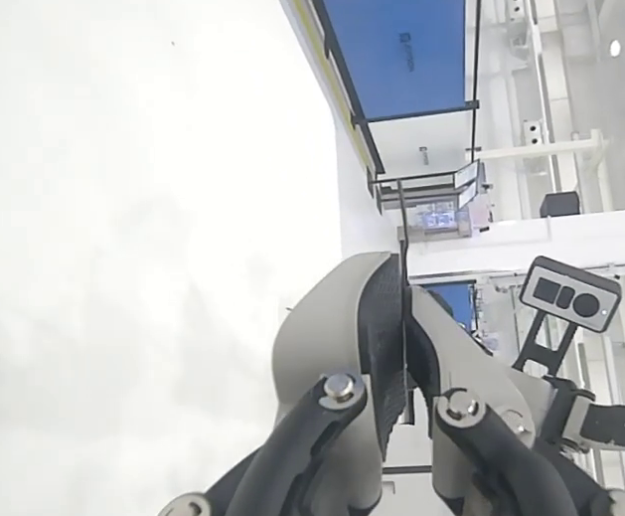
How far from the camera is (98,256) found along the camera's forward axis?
25.7 centimetres

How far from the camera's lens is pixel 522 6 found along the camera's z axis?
4.836m

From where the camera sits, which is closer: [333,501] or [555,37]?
[333,501]

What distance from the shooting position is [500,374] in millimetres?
96

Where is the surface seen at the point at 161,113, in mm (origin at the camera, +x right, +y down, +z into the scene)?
(-96, -94, 325)

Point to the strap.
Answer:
(404, 214)

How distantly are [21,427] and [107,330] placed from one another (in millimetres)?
63

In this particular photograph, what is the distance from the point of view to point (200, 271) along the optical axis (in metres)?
0.351

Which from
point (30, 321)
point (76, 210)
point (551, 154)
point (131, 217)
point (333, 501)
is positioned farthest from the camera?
point (551, 154)

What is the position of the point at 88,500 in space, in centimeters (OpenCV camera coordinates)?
(-10.4, 11.5, 22.9)

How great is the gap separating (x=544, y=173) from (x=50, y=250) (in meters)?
5.368

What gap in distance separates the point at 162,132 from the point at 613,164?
17.250 feet

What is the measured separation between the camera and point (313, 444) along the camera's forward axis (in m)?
0.081

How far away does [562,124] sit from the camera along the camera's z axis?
4.832 m

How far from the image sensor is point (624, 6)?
409.0 centimetres

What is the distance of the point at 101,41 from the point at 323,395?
0.263 m

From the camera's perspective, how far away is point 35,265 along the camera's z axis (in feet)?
0.725

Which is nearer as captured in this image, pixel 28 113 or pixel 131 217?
pixel 28 113
